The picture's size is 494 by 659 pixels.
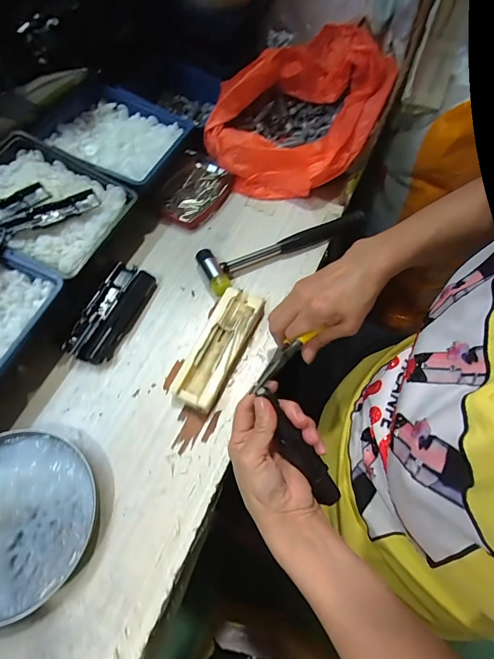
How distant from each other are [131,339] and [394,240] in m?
0.290

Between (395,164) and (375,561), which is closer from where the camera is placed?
(375,561)

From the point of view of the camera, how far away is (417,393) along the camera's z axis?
0.870ft

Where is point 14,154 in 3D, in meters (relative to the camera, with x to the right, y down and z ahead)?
(-0.272, -0.205, 0.433)

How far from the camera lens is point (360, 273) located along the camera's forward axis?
0.336 meters

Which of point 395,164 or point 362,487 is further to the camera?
point 395,164

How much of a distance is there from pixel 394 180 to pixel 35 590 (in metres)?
0.691

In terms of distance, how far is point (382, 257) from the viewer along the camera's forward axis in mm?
343

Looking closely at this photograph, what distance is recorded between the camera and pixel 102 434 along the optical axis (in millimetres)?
362

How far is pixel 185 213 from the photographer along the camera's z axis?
492 millimetres

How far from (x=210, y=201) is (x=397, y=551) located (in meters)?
0.451

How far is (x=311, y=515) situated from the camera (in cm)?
29.4

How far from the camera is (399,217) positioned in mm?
640

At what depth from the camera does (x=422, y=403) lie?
255 millimetres

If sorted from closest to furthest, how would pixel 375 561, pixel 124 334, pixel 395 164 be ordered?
pixel 375 561, pixel 124 334, pixel 395 164

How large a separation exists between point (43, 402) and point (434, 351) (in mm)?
366

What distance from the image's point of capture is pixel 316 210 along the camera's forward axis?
0.505 metres

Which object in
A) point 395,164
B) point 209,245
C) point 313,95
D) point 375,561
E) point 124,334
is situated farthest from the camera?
point 395,164

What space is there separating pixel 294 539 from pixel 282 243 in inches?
12.88

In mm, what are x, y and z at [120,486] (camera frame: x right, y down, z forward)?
(-116, 145, 341)

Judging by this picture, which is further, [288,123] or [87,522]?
[288,123]

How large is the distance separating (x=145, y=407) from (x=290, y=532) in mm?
182

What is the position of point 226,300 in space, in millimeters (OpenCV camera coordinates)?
(-23, -32, 415)
